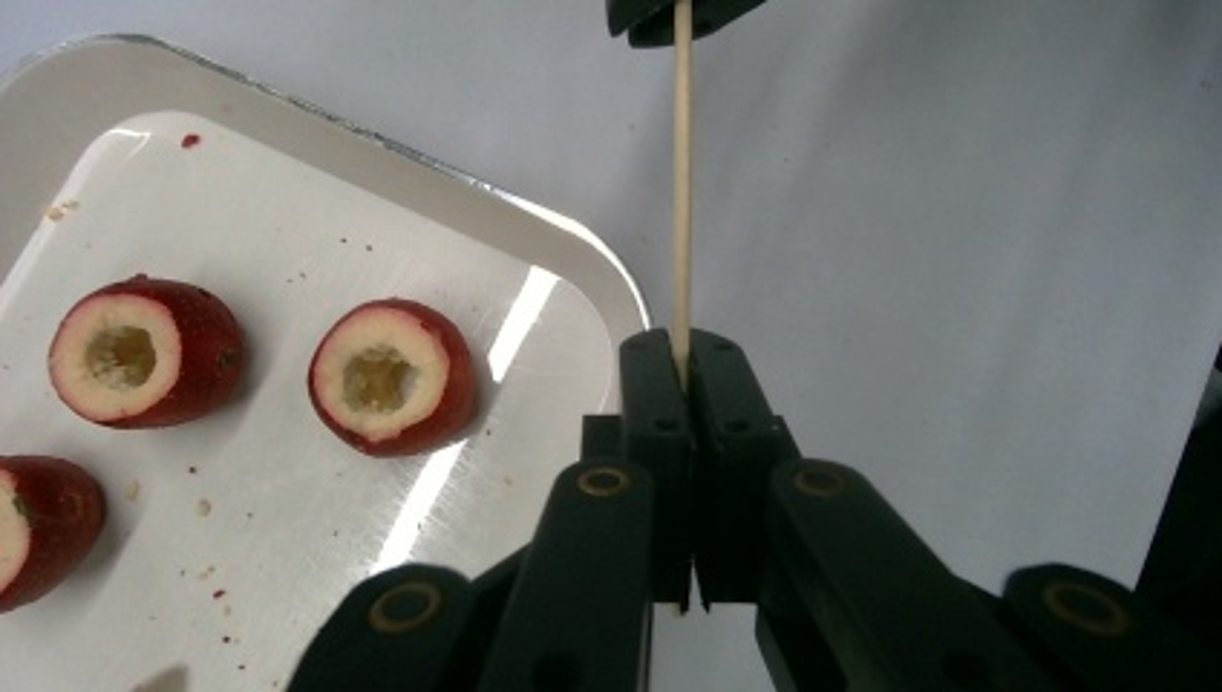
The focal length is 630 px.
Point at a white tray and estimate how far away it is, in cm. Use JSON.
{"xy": [295, 214], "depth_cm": 14.1}
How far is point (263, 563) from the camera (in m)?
0.131
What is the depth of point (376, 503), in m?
0.133
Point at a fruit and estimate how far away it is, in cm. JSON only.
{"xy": [145, 347], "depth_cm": 12.3}
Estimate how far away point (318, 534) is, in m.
0.132
